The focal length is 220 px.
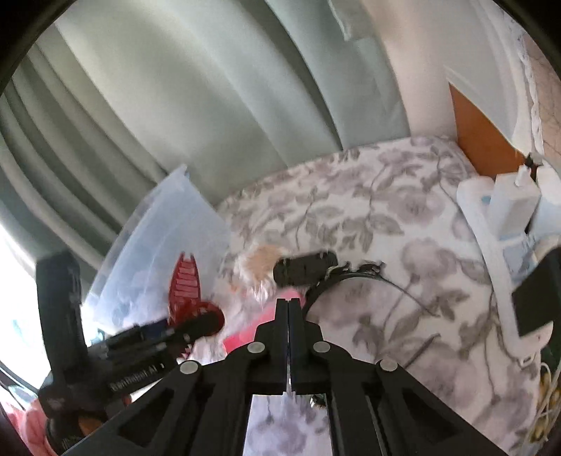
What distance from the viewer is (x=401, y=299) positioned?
0.173 meters

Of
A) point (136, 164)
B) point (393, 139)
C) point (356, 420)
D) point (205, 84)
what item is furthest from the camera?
point (136, 164)

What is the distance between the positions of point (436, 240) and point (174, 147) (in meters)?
0.465

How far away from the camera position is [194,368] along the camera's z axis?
0.199 feet

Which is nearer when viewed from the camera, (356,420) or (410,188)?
(356,420)

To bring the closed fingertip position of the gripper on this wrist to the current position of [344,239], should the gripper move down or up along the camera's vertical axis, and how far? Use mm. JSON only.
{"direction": "up", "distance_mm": 45}

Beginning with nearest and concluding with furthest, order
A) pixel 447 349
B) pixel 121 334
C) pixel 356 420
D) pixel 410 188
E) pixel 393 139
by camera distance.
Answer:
pixel 356 420 < pixel 447 349 < pixel 121 334 < pixel 410 188 < pixel 393 139

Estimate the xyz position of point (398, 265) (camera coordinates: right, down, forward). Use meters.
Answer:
(0.115, 0.019, 0.194)

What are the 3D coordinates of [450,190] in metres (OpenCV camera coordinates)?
(0.204, -0.068, 0.199)

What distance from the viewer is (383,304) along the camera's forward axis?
0.181 meters

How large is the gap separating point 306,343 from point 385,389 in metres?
0.038

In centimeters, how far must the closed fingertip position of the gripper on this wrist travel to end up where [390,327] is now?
10.6

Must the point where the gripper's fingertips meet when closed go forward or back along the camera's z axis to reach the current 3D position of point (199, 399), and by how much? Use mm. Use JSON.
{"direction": "back", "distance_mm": 76}

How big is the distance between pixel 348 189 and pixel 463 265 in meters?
0.196

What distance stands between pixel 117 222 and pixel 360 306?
1.829 ft

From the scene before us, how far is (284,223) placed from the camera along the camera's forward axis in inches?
13.27

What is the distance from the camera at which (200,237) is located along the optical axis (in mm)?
341

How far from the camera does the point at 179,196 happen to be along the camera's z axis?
0.301 meters

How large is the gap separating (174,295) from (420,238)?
258 millimetres

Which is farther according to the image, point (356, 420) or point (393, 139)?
point (393, 139)

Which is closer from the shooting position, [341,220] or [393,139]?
[341,220]

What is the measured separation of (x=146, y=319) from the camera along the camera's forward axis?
0.233 m

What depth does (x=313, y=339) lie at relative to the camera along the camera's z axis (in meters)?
0.083

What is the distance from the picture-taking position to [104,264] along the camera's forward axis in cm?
32.0

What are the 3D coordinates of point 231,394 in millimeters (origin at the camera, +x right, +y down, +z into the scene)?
(-15, 44, 52)

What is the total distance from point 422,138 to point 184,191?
40.3 centimetres

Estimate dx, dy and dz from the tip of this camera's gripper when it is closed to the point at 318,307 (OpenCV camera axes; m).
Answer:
(0.036, 0.028, 0.090)
